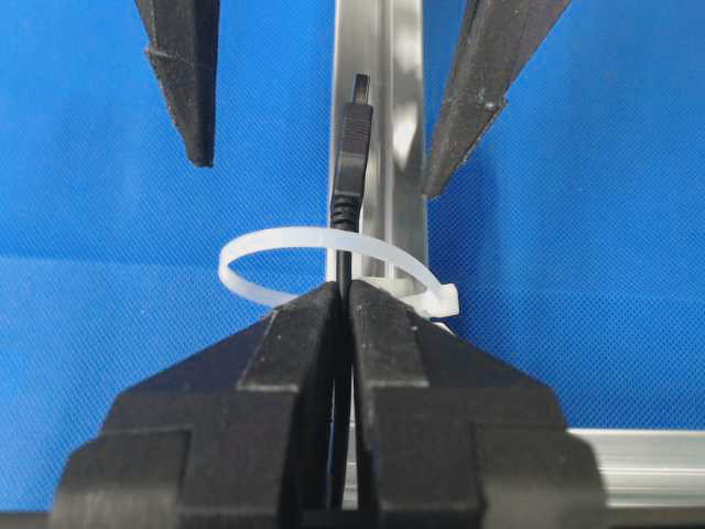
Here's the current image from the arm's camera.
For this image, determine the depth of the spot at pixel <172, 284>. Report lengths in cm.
Maybe 23.3 centimetres.
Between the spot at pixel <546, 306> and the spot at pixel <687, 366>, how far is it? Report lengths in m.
About 0.046 metres.
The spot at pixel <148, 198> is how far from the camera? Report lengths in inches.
Roughly 9.7 inches from the viewpoint.
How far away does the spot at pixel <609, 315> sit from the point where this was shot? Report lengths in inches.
Approximately 9.0 inches.
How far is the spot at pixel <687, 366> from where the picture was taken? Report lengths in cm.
Roughly 22.2 centimetres.
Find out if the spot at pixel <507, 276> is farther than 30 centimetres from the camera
no
